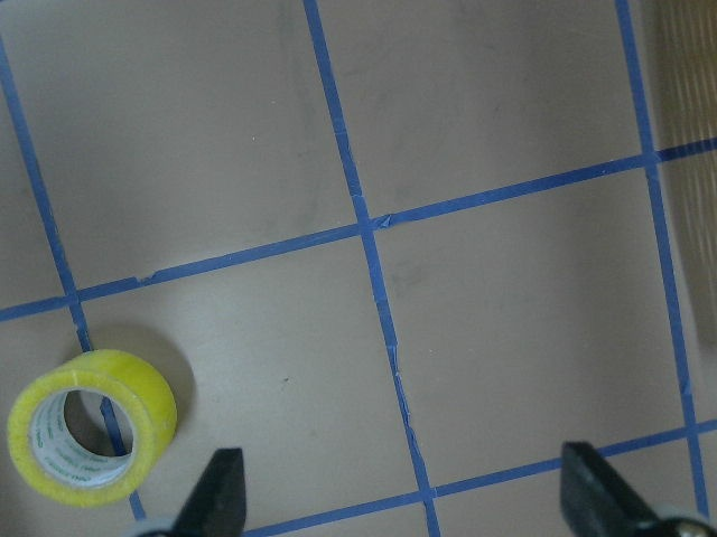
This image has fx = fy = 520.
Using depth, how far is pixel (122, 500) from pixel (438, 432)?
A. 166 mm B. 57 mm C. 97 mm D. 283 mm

D.

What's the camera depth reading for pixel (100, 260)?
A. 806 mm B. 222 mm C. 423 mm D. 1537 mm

C.

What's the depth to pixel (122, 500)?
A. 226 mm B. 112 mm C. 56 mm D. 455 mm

D.

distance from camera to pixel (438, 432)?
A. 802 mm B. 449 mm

B.

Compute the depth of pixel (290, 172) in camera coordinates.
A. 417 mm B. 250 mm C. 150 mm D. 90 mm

A.

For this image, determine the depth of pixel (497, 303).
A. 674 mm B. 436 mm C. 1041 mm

B.

